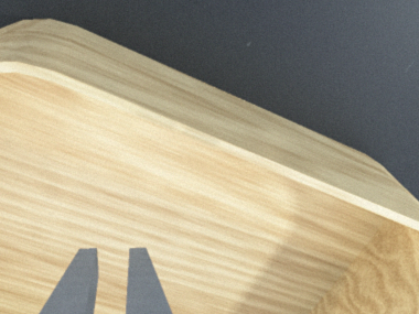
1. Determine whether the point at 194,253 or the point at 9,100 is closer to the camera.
point at 9,100
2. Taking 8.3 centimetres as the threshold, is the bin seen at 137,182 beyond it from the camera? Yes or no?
yes
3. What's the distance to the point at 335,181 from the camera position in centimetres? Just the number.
14.2
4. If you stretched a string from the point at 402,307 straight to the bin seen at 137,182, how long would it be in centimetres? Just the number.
11.8
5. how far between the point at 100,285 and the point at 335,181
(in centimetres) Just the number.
12.3
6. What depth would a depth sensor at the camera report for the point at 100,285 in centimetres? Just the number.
20.5
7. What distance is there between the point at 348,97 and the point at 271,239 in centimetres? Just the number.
7.2
